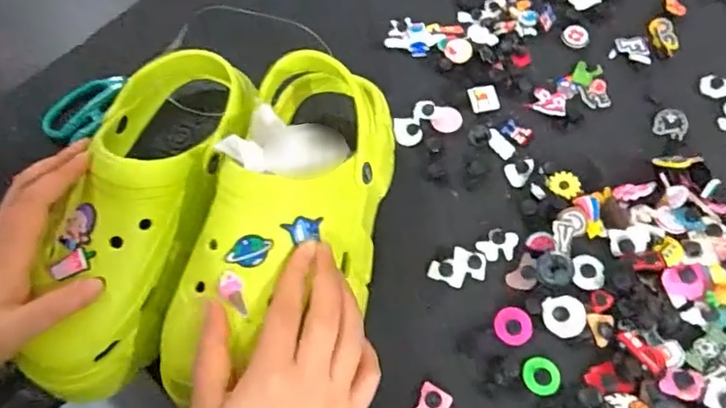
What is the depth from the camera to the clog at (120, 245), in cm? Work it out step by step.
Opposite edges: (199, 48), (60, 399)
Real span across the view ≈ 26.0 cm
Span in pixels = √((199 − 60)² + (399 − 48)²) = 378 px
Focal length ≈ 560 px
Distance = focal length × real span / span in pixels = 560 × 26.0 / 378 = 38.5 cm
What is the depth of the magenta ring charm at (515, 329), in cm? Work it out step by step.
Opposite edges: (493, 326), (533, 326)
Real span across the view ≈ 2.9 cm
Span in pixels = 533 − 493 = 40 px
Distance = focal length × real span / span in pixels = 560 × 2.9 / 40 = 40.6 cm
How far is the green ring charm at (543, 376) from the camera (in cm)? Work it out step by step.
Opposite edges: (541, 356), (541, 397)
Real span across the view ≈ 2.8 cm
Span in pixels = 397 − 356 = 41 px
Distance = focal length × real span / span in pixels = 560 × 2.8 / 41 = 38.2 cm
